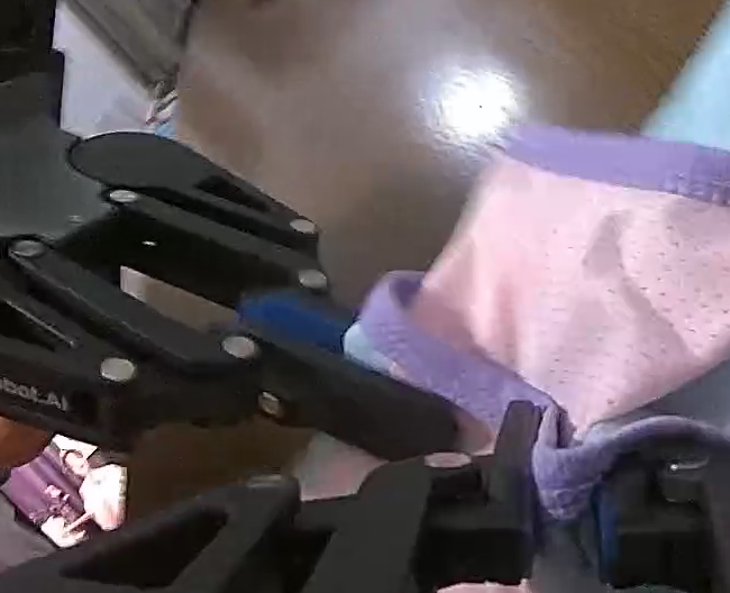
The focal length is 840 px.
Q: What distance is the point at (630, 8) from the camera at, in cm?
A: 29.8
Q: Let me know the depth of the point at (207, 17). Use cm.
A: 81.7
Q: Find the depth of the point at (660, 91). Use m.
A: 0.256
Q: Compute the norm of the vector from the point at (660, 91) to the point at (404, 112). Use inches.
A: 5.6
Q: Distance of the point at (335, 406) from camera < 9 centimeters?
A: No.
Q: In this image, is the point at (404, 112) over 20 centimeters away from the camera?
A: Yes.
